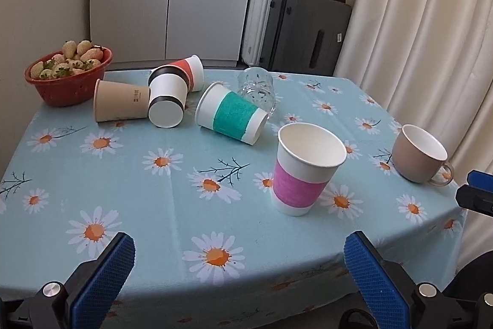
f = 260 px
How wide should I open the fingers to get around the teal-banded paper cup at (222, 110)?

About 60 millimetres

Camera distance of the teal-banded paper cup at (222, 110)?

About 369 millimetres

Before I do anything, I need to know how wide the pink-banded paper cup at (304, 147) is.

About 62 millimetres

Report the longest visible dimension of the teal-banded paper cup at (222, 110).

About 99 millimetres

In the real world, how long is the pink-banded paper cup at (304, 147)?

About 105 millimetres

